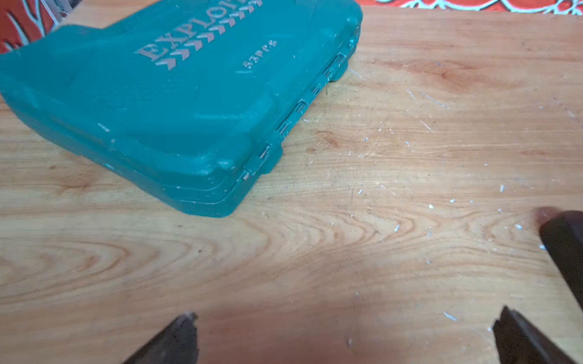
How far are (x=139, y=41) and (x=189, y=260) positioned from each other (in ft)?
0.516

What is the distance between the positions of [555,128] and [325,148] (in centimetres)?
22.4

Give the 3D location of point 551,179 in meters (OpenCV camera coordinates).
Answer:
(0.214, -0.002, 0.208)

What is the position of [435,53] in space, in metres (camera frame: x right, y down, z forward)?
(0.171, -0.142, 0.311)

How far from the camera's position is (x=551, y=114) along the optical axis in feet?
0.818

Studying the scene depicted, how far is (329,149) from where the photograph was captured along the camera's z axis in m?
0.234

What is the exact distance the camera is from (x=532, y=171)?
0.212 meters

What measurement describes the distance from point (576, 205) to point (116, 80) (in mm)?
342

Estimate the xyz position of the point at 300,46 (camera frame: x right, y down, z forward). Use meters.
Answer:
(0.009, -0.101, 0.225)

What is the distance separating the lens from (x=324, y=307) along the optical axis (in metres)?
0.168

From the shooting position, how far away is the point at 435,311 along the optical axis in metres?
0.161

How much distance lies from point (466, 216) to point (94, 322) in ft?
0.769

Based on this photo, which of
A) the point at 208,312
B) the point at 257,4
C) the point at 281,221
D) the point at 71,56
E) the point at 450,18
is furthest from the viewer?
the point at 450,18

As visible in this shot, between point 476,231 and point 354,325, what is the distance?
0.347 ft

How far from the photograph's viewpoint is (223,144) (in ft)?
0.560

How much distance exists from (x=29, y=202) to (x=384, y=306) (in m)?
0.238

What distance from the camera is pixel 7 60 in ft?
0.729

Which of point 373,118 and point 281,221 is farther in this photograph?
point 373,118

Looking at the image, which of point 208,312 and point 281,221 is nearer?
point 208,312

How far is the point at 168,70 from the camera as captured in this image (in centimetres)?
21.0

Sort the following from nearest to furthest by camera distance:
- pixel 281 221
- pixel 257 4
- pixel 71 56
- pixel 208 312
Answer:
pixel 208 312
pixel 281 221
pixel 71 56
pixel 257 4

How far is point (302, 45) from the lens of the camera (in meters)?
0.226

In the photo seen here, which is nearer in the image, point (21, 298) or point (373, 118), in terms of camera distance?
point (21, 298)
